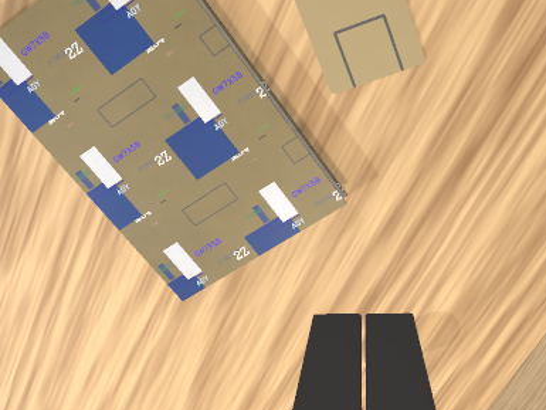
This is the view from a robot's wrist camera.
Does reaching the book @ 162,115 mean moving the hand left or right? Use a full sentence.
In this image, the book @ 162,115 sits on the gripper's left.

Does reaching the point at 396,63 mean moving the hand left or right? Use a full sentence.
In this image, the point at 396,63 sits on the gripper's right.

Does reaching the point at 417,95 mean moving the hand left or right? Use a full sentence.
In this image, the point at 417,95 sits on the gripper's right.

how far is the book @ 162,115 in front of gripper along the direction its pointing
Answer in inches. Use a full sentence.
The forward distance from the fingertips along the tool axis to the book @ 162,115 is 8.4 inches.

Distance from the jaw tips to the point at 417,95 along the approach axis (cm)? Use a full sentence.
Along where the gripper points, the separation between its tips and the point at 417,95 is 22.3 centimeters.

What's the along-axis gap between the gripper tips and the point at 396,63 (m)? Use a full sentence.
For the fingertips to be even with the point at 396,63, the arm must advance 0.224 meters.

